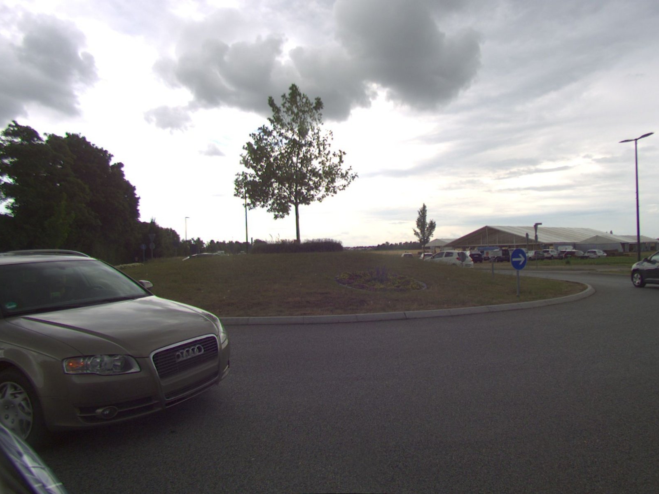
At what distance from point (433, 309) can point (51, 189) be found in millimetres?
38046

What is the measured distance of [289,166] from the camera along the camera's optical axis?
19470 millimetres

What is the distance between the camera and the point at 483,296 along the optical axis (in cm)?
1094

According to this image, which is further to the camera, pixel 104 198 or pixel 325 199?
pixel 104 198

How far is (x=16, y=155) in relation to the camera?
33.8 metres

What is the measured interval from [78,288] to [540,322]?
7.48 metres

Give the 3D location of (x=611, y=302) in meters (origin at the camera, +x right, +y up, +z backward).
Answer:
(7.14, -1.37, -10.09)

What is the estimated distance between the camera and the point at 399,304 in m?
9.61

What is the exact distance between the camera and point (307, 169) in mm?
16996

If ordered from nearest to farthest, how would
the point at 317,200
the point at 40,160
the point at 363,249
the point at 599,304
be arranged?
the point at 599,304 → the point at 363,249 → the point at 317,200 → the point at 40,160

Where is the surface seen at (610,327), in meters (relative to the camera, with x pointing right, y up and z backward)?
(4.93, -1.37, -7.00)

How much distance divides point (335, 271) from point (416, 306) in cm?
442

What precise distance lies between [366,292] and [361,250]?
7.89m

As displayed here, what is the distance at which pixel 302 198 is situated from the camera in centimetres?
1941

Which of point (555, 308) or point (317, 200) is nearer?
point (555, 308)

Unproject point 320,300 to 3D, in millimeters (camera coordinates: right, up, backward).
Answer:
(-204, -1219, -9686)

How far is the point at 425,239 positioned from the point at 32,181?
34.4 metres

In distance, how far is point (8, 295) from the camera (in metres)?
5.39

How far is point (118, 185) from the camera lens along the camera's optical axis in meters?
48.7

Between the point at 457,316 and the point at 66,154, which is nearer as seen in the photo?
the point at 457,316

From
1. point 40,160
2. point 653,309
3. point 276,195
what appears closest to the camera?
point 653,309

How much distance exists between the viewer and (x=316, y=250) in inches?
696

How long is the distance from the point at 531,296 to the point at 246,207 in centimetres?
1299
